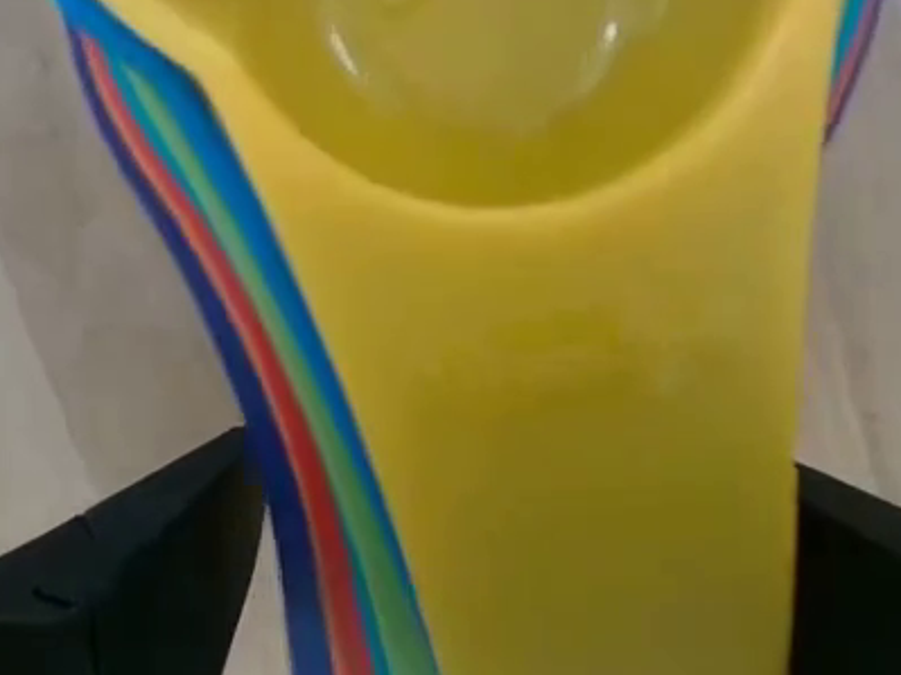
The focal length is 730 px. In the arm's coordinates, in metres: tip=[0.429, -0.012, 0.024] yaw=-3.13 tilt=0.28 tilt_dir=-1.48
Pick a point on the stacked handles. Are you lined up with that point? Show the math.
Stacked handles: pixel (543, 488)
Going straight down, the gripper lands at: (480, 464)
Offset right in the picture ≈ 0.003 m
Offset up in the picture ≈ 0.007 m (measured in the arm's xy plane; from this camera angle, the point appears below the landing spot)
Picture right, in the arm's axes = (cos(yaw), sin(yaw)) = (cos(-3.13), sin(-3.13)) = (-1.000, -0.012)
Picture up, in the arm's axes = (-sin(yaw), cos(yaw)) = (0.012, -1.000)
Move = offset right * picture right + offset up * picture up = 0.003 * (-1.000, -0.012) + 0.007 * (0.012, -1.000) = (-0.003, -0.007) m
Goal = tip + move = (0.429, -0.012) + (-0.003, -0.007) = (0.426, -0.019) m
Length of the move = sqrt((-0.003)^2 + (-0.007)^2) = 0.008 m
Lined up (within 0.02 m)? 0.008 < 0.02, so yes
